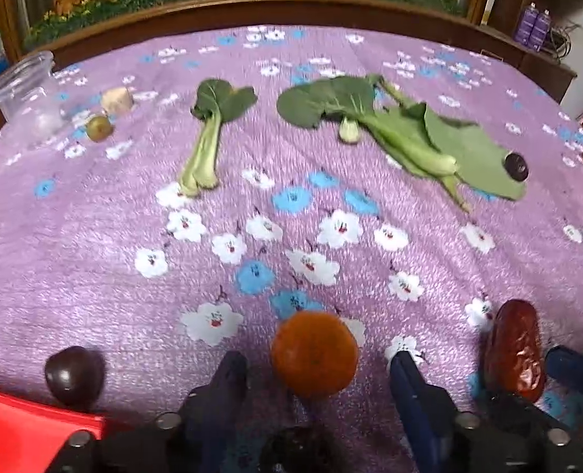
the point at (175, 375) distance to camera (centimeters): 12
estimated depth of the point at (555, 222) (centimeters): 19
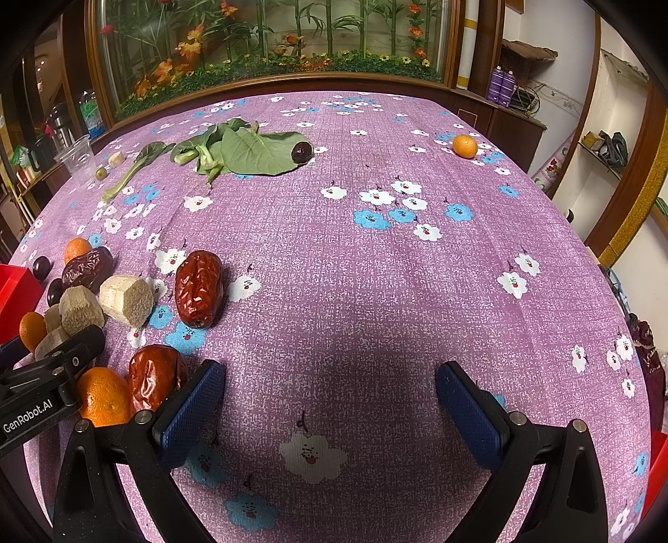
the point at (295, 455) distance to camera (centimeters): 9
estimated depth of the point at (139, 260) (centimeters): 15
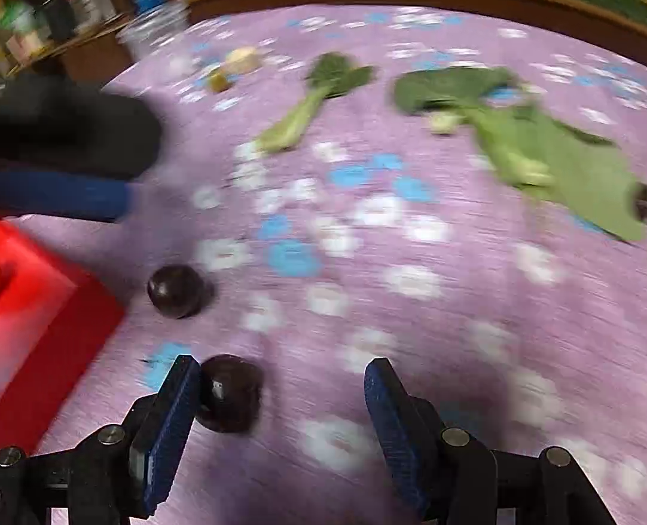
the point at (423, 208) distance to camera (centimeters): 19
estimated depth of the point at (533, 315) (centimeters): 14
